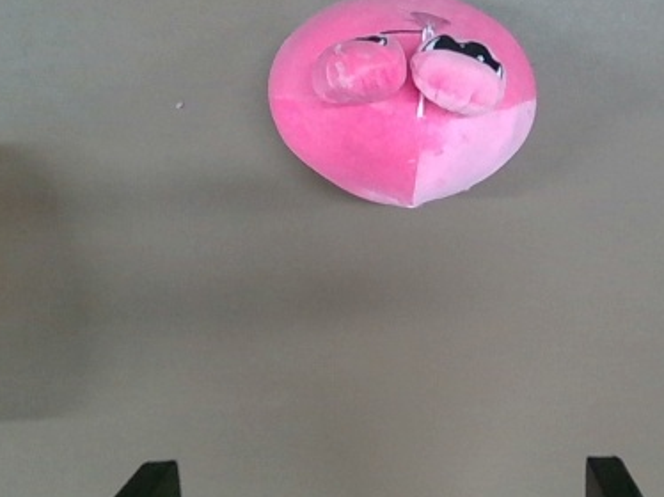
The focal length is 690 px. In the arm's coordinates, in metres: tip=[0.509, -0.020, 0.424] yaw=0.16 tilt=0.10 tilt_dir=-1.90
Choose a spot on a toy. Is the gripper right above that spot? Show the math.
Toy: pixel (400, 91)
Where the gripper would land: (437, 185)
Error right in the image ~ -0.017 m
Error up in the image ~ 0.083 m
Image right, in the arm's axes = (cos(yaw), sin(yaw)) = (cos(0.16), sin(0.16)) = (0.987, 0.159)
Image up, in the arm's axes = (-sin(yaw), cos(yaw)) = (-0.159, 0.987)
Move = error right * image right + error up * image up = -0.017 * (0.987, 0.159) + 0.083 * (-0.159, 0.987) = (-0.030, 0.079) m
Target = tip + move = (0.509, -0.020) + (-0.030, 0.079) = (0.479, 0.059) m
Distance to move = sqrt((-0.030)**2 + 0.079**2) = 0.085 m
Lined up (within 0.02 m)? 0.085 >= 0.02, so no
